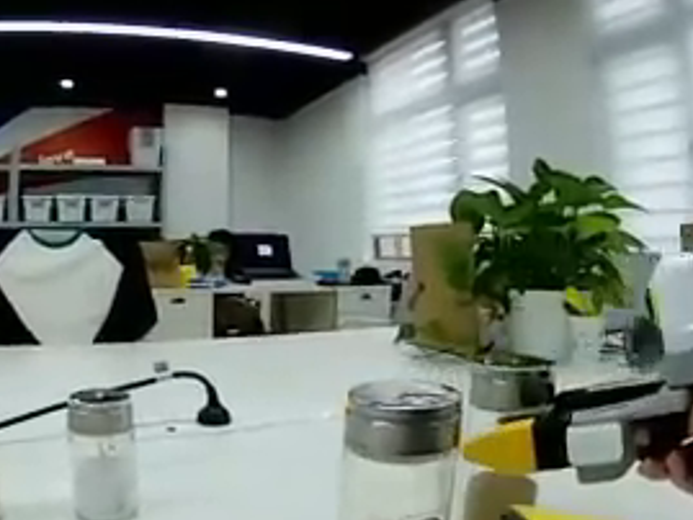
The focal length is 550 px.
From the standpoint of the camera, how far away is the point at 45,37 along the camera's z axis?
148.42 inches

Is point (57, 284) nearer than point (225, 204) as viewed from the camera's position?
Yes

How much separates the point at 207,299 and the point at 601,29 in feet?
8.386

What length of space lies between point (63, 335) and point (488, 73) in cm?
298.3

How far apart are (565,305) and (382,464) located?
30.72 inches

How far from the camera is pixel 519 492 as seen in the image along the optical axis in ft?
0.948

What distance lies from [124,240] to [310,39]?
363.8 centimetres

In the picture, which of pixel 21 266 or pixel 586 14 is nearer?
pixel 21 266

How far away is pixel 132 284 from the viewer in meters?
1.193

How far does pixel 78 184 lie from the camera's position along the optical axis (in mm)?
4549

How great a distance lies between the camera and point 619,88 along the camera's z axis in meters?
2.375

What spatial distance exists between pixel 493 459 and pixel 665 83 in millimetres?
2541

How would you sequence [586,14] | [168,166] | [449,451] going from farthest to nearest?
[168,166]
[586,14]
[449,451]

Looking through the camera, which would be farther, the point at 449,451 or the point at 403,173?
the point at 403,173

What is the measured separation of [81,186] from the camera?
455.4 centimetres

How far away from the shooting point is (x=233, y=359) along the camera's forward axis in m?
0.943

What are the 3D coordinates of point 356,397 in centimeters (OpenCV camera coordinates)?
(0.6, 6.1, 23.7)

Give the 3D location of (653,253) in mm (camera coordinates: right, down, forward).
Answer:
(844, -25, 1308)

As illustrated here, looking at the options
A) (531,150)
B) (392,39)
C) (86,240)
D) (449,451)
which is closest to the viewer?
(449,451)

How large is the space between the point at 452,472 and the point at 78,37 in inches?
187.47

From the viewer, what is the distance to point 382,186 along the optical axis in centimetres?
428.5

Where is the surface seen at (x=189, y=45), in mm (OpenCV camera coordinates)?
(-1320, -1926, 4391)

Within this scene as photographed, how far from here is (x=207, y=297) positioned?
281.7cm
